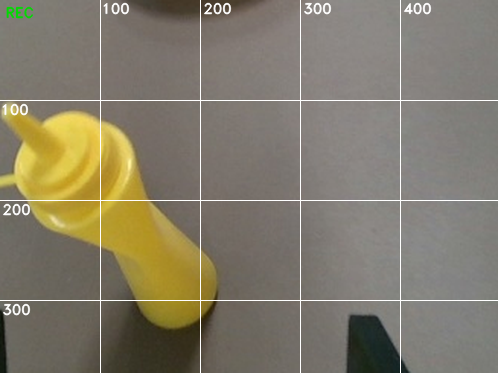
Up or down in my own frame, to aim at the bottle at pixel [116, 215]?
up
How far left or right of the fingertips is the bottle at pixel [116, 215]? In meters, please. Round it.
left 0.03 metres
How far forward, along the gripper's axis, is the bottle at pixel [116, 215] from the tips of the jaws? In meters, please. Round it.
0.06 metres
